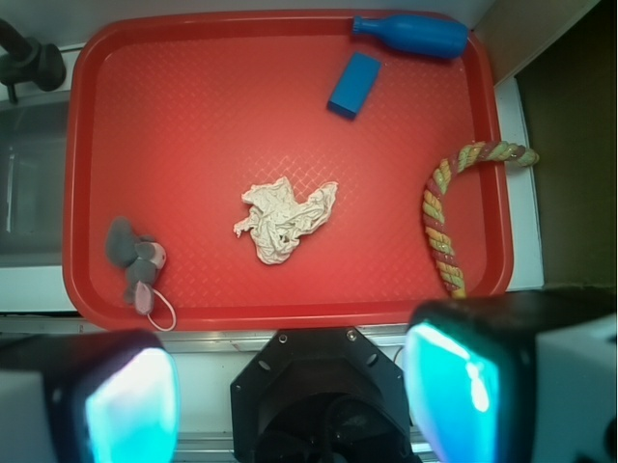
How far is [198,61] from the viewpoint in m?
0.309

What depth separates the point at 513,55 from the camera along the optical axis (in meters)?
0.272

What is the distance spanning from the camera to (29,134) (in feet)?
0.992

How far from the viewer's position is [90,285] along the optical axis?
288 mm

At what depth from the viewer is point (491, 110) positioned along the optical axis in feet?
0.977

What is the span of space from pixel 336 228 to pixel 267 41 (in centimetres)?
20.0

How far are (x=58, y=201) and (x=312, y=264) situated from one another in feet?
0.836

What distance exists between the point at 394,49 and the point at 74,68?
1.048ft

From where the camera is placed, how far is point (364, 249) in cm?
30.0

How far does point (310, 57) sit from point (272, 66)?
39 mm

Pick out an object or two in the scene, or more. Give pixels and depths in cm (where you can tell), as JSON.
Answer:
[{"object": "multicoloured rope toy", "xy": [434, 206]}, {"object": "blue block", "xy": [354, 85], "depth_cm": 30.0}, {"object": "grey plush mouse", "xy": [133, 260], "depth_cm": 27.9}, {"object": "red tray", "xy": [194, 96], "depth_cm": 30.6}, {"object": "worktop", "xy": [205, 384], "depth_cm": 28.5}, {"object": "blue bottle", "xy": [413, 34], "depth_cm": 29.1}]

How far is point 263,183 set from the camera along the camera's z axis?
30.1 centimetres

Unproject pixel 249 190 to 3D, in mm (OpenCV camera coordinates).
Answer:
(-41, -43, 300)

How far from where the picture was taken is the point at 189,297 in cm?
29.0

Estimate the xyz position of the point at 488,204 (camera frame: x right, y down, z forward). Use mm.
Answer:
(190, -30, 303)

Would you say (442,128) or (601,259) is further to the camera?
(442,128)
